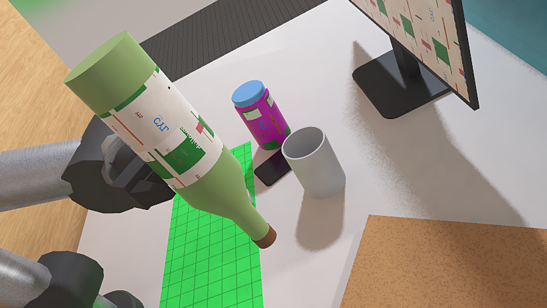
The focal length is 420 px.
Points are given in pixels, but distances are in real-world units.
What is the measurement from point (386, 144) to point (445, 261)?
283 millimetres

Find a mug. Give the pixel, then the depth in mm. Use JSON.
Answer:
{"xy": [315, 166], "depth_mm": 698}

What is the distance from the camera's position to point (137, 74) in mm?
382

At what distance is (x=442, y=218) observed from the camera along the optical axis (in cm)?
61.9

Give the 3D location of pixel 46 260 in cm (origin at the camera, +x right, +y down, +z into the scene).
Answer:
(-36.1, 17.0, 66.4)

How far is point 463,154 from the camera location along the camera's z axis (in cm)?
68.3

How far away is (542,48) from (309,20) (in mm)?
729

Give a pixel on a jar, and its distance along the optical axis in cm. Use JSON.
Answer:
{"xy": [261, 114], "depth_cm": 84.9}

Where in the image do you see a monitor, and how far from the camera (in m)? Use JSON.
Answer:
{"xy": [426, 40], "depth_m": 0.632}

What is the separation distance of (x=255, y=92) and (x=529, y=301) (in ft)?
1.870

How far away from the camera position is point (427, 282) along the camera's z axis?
53.6cm

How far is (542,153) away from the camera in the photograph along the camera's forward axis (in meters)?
0.621

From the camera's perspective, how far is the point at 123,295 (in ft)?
2.473

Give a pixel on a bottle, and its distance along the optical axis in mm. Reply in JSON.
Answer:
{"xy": [166, 131], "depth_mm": 406}

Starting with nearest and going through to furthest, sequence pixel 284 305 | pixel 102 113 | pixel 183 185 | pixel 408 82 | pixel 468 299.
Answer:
1. pixel 102 113
2. pixel 183 185
3. pixel 468 299
4. pixel 284 305
5. pixel 408 82

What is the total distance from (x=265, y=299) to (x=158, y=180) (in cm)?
28.2

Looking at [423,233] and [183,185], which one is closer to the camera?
[183,185]

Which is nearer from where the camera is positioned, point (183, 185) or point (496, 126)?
point (183, 185)

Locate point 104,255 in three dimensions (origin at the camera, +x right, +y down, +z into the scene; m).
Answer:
(-0.372, 0.224, 0.919)

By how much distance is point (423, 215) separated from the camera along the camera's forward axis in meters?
0.637

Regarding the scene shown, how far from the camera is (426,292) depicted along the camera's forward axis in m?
0.528
